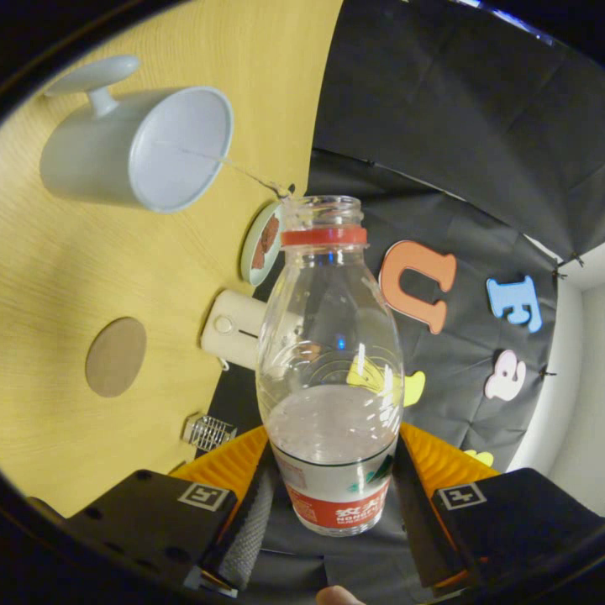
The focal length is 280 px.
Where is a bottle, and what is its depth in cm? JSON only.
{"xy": [328, 370], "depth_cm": 8.8}
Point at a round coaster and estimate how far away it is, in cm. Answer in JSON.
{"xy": [115, 355], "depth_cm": 22.8}
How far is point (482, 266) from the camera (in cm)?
110.4
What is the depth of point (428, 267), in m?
0.995
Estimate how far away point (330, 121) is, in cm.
77.2
